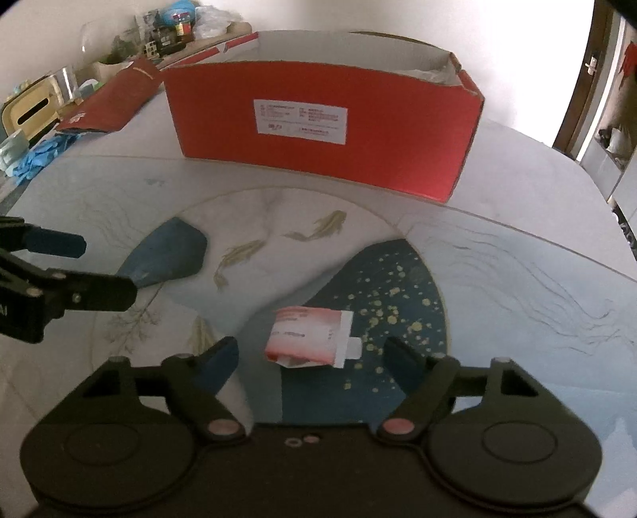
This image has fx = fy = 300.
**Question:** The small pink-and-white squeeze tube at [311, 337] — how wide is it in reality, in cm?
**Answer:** Best guess: 3.1 centimetres.

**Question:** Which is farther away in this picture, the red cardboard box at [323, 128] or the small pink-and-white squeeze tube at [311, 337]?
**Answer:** The farther one is the red cardboard box.

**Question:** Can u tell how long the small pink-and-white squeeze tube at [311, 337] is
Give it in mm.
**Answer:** It's about 48 millimetres long.

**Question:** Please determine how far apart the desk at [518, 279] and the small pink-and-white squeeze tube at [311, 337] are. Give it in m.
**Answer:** Around 0.175 metres.

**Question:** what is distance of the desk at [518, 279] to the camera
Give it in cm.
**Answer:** About 19.7 centimetres.

